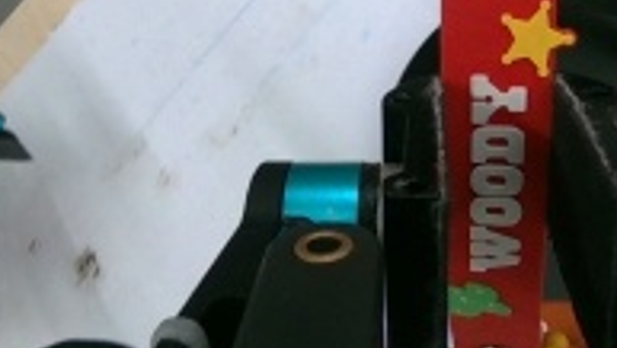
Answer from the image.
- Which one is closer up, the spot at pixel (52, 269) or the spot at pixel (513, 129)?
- Closer: the spot at pixel (513, 129)
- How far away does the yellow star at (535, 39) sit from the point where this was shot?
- Looks like 9.0 cm.
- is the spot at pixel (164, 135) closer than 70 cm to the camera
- yes
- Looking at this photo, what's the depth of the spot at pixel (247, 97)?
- It's 43.4 cm away.
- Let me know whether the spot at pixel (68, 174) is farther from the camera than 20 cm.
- yes
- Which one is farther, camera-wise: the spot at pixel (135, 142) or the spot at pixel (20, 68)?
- The spot at pixel (20, 68) is farther.
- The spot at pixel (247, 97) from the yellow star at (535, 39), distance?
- That's roughly 35.1 cm.
